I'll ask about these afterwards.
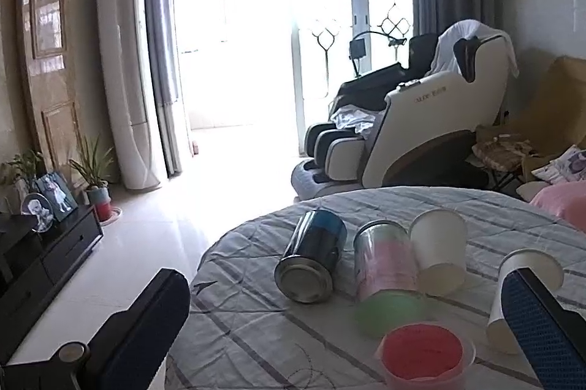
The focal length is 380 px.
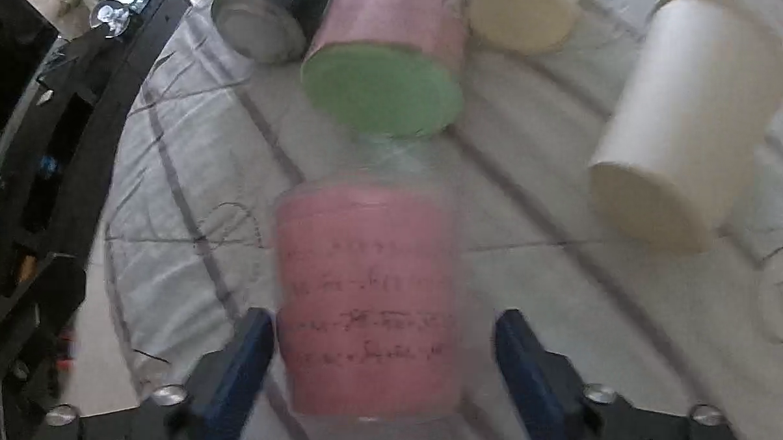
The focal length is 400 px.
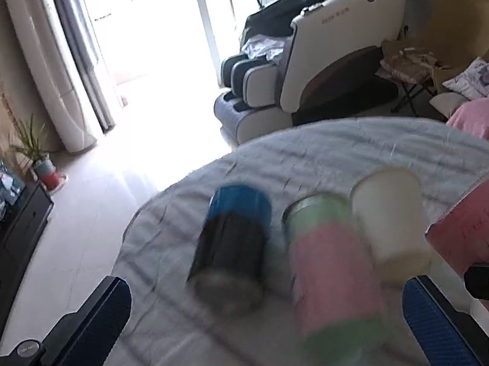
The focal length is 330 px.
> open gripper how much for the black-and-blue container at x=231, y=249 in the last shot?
2.3 inches, roughly.
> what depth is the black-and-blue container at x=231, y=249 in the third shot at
I'd estimate 10.1 inches.
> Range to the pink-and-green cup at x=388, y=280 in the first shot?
About 12.9 inches.
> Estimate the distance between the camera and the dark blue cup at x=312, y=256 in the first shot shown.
It's about 14.9 inches away.
